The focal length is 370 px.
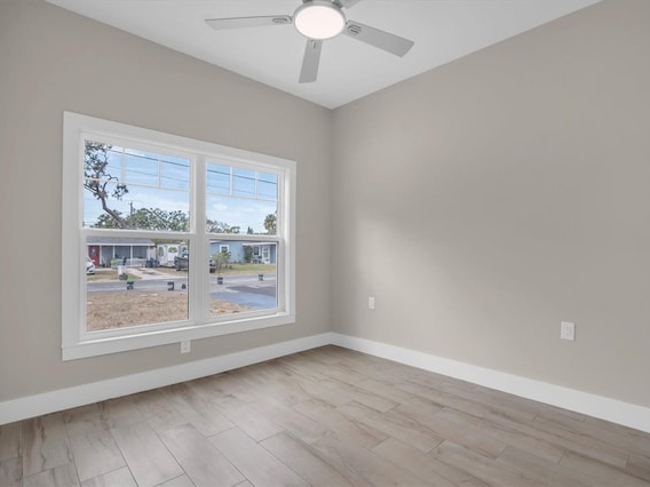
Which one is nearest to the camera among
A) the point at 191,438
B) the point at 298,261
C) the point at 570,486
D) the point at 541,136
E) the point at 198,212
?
the point at 570,486

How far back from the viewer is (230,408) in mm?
2614

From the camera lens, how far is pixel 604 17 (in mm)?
2377

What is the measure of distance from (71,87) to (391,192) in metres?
2.77

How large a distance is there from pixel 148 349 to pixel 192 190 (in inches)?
55.0

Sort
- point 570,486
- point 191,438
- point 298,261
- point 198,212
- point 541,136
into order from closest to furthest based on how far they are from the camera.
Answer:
1. point 570,486
2. point 191,438
3. point 541,136
4. point 198,212
5. point 298,261

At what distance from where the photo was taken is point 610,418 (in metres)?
2.32

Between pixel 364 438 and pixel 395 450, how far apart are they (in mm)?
213

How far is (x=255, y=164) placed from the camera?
3753mm

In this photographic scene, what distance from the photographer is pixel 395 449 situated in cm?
207

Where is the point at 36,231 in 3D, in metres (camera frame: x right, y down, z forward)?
(-1.94, -0.08, 2.55)

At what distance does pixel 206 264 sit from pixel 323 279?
4.63ft

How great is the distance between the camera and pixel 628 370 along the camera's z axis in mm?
2276

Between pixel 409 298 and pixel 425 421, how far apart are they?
4.40 feet

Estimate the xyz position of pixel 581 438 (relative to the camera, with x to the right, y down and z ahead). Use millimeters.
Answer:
(1538, 1167, 2129)

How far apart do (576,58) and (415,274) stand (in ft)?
6.84

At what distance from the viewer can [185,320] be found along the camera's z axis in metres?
3.30

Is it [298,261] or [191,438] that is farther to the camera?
[298,261]

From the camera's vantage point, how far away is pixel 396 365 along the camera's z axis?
3.52 meters

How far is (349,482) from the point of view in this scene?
1.78 meters

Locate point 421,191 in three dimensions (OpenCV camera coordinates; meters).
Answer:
(0.93, -0.50, 3.48)

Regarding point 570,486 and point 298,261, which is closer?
point 570,486
